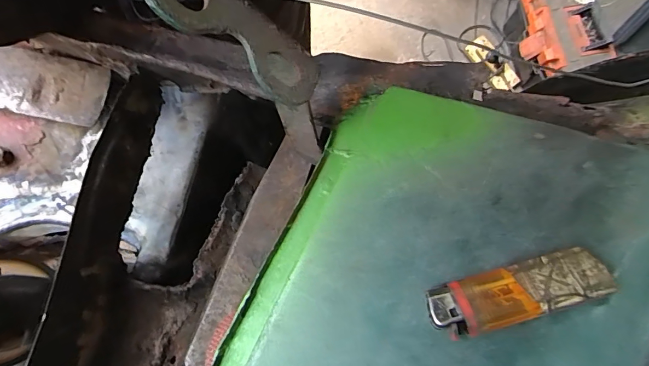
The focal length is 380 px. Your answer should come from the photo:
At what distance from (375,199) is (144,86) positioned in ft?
0.665

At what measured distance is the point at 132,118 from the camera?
0.280 meters

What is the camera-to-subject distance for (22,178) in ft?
0.968

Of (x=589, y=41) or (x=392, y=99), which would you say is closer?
(x=392, y=99)

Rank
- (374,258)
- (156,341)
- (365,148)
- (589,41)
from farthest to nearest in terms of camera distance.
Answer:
(589,41) > (156,341) > (365,148) > (374,258)

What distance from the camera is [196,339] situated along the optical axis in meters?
0.303

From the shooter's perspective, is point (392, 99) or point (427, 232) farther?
point (392, 99)

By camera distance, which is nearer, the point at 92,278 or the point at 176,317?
the point at 92,278

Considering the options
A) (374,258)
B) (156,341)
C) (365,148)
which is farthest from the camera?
(156,341)

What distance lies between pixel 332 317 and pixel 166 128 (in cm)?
22.4

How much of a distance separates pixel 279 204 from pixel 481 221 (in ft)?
0.604

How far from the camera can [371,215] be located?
194 mm

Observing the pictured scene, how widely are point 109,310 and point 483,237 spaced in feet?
0.859

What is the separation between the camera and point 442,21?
135.3 centimetres

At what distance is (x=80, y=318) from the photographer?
254mm

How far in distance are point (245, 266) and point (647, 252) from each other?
260 mm

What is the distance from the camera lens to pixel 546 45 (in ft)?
3.644

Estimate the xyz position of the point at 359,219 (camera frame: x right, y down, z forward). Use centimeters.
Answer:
(1.8, 1.9, 19.4)

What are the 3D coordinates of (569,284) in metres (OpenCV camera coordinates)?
(0.107, 0.044, 0.167)

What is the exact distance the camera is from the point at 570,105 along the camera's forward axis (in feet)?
0.720

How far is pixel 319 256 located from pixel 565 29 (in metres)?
1.244

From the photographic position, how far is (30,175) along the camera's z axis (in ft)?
0.974

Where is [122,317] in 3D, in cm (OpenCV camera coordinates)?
(-15.1, 10.0, 28.6)
